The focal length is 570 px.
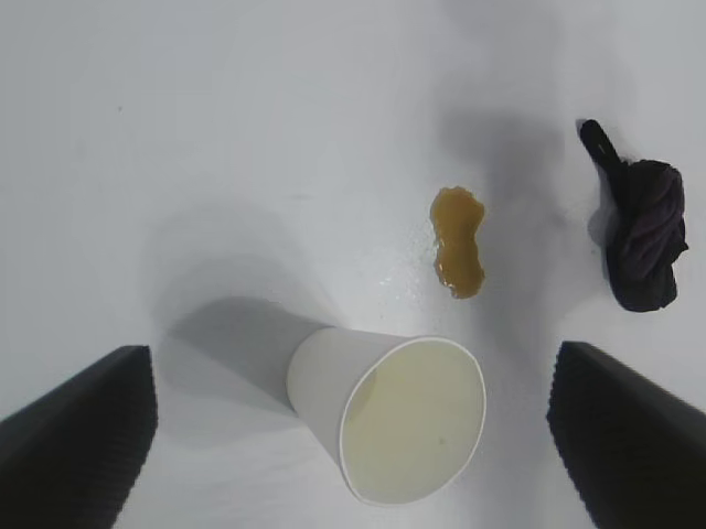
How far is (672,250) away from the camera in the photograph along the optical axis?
0.373 m

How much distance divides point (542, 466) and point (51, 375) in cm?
29.0

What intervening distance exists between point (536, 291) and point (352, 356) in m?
0.173

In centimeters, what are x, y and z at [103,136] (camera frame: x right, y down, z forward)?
(-10.5, -4.6, 23.4)

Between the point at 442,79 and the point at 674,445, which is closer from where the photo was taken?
the point at 674,445

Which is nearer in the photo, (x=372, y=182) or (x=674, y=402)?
(x=674, y=402)

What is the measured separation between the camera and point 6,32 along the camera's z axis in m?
0.216

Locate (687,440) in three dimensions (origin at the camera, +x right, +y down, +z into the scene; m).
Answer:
(0.046, 0.027, 0.082)

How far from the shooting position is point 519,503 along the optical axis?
1.173 feet

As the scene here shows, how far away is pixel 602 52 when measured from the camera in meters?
0.384

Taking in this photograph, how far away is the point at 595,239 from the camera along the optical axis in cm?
38.6

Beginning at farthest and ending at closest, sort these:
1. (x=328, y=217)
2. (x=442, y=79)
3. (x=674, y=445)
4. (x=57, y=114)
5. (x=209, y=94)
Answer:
(x=442, y=79) → (x=328, y=217) → (x=209, y=94) → (x=57, y=114) → (x=674, y=445)

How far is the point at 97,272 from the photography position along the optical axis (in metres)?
0.234

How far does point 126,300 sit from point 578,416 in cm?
19.0

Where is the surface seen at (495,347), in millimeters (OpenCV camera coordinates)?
(82, 60, 345)

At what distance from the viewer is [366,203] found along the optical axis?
0.976 feet

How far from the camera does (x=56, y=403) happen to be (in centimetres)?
9.3

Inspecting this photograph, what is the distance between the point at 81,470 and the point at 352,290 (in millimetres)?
206

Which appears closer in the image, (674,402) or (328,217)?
(674,402)

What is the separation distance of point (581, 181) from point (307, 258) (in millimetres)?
205

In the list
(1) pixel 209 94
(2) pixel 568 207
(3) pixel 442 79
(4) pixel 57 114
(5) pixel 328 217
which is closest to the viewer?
(4) pixel 57 114

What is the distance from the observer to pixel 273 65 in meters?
0.270

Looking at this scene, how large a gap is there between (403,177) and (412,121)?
0.031m
